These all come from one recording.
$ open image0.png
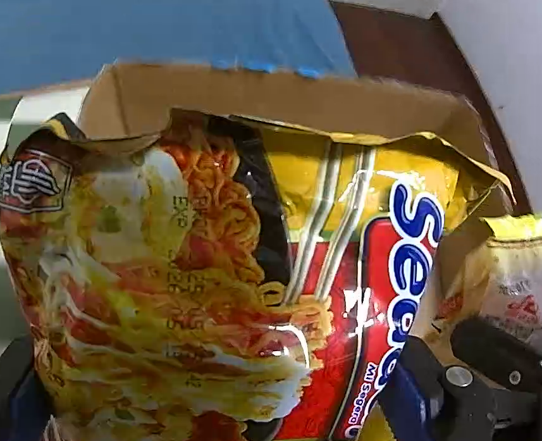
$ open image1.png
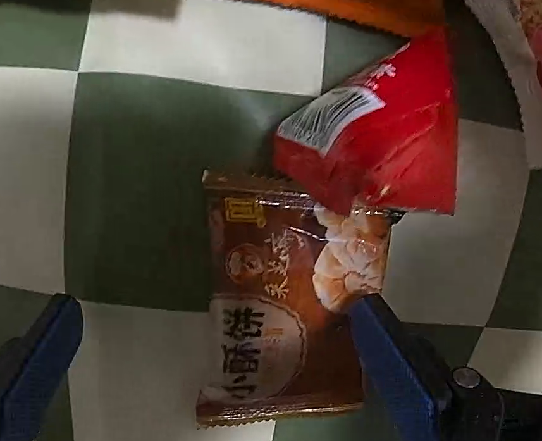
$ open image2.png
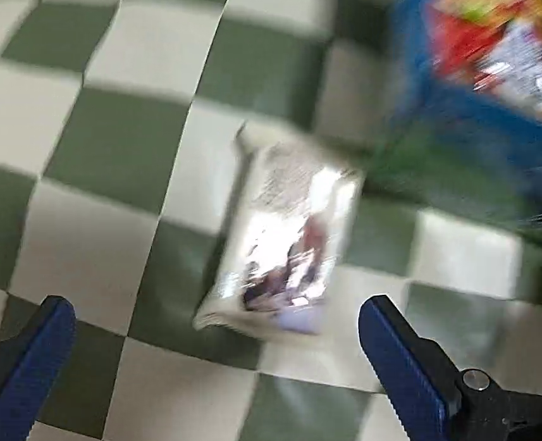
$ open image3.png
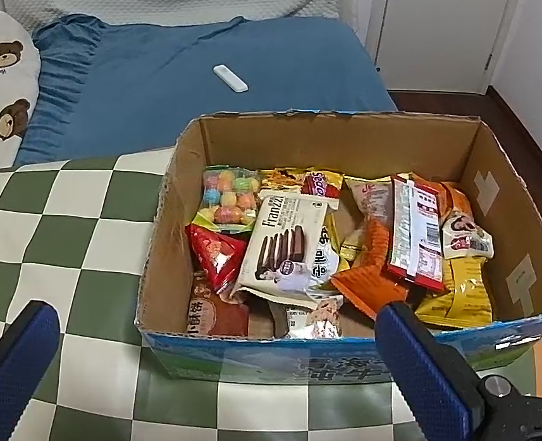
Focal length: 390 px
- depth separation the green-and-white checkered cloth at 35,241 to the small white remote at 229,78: 0.811 m
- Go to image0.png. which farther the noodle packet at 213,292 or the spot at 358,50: the spot at 358,50
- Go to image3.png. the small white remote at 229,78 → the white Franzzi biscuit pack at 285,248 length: 1.001 m
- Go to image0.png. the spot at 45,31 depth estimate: 0.759 m
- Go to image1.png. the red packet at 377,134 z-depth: 0.089 m
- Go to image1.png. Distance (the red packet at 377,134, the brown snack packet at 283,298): 0.052 m
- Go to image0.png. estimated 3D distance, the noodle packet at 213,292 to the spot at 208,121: 0.034 m
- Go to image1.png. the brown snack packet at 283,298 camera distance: 0.110 m
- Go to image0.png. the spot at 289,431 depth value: 0.080 m
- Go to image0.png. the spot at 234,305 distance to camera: 0.074 m
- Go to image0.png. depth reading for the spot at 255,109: 0.329 m
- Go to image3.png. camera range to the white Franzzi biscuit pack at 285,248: 0.336 m
